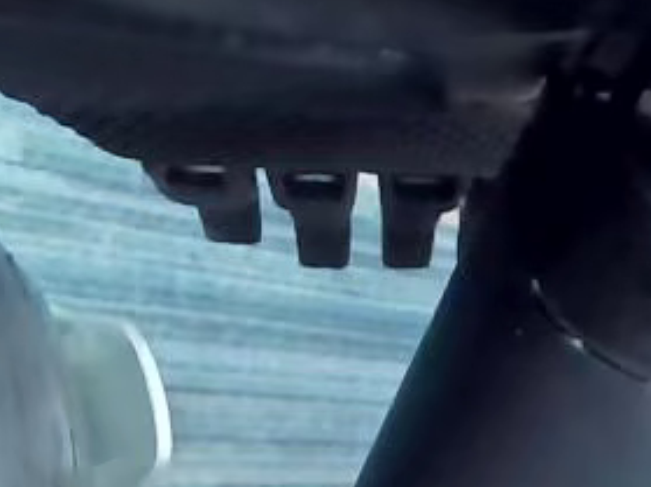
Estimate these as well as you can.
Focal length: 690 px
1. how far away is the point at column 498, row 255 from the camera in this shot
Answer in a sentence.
The point at column 498, row 255 sits 6.2 centimeters from the camera.
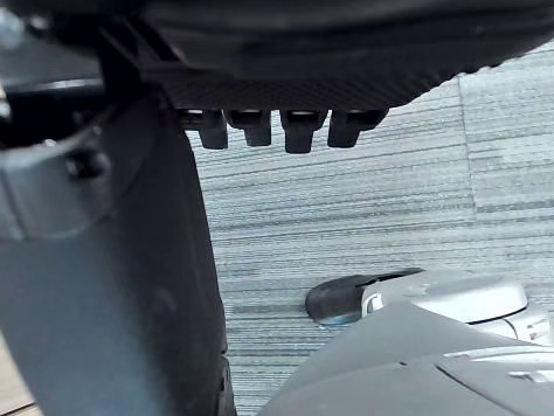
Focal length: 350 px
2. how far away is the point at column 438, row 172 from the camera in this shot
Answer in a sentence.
The point at column 438, row 172 sits 57.8 centimeters from the camera.
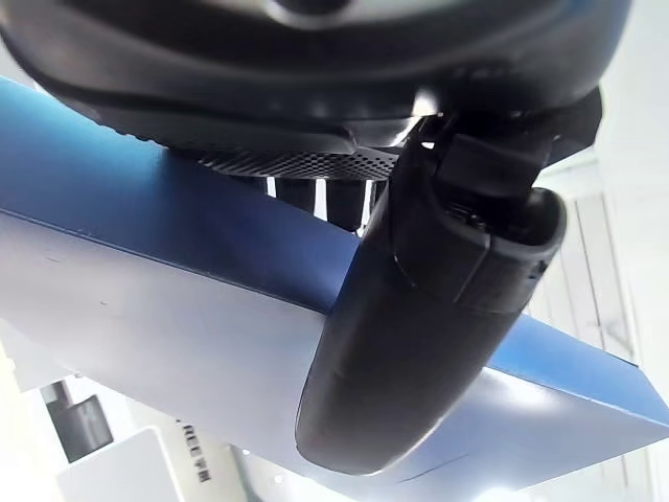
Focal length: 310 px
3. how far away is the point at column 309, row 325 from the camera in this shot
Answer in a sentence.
The point at column 309, row 325 sits 8.6 centimeters from the camera.
